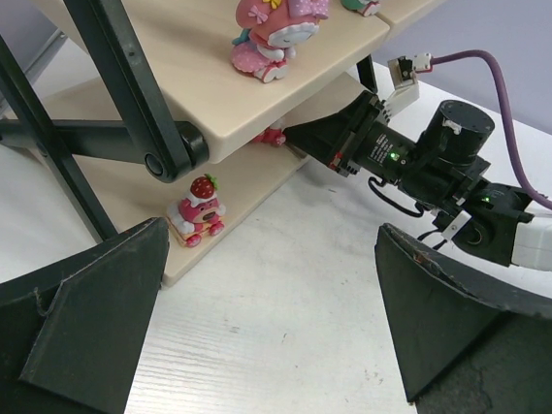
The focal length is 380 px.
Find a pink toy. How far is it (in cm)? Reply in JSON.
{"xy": [279, 14], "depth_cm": 19.5}
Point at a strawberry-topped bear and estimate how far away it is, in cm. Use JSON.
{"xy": [195, 215], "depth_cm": 35.0}
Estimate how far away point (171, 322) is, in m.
0.357
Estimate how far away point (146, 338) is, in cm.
34.1
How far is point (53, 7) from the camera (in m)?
0.217
